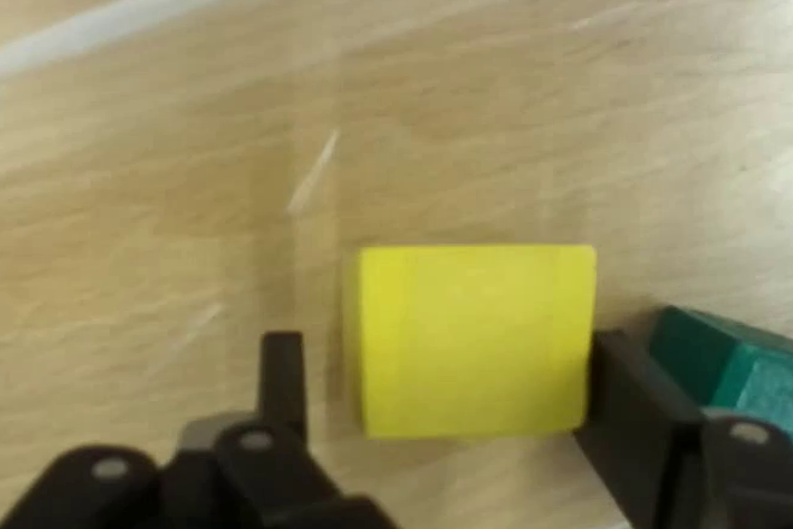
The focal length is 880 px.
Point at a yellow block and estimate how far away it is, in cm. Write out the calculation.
Position in the image: (465, 315)
Endpoints: (470, 246), (470, 435)
Size in pixels = 435 - 246 = 189 px
Real size ≈ 3.3 cm
Distance from the camera = focal length * real size / size in pixels = 880 * 3.3 / 189 = 15.4 cm
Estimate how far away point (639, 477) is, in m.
0.146
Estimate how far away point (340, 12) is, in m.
0.161
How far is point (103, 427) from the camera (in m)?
0.182
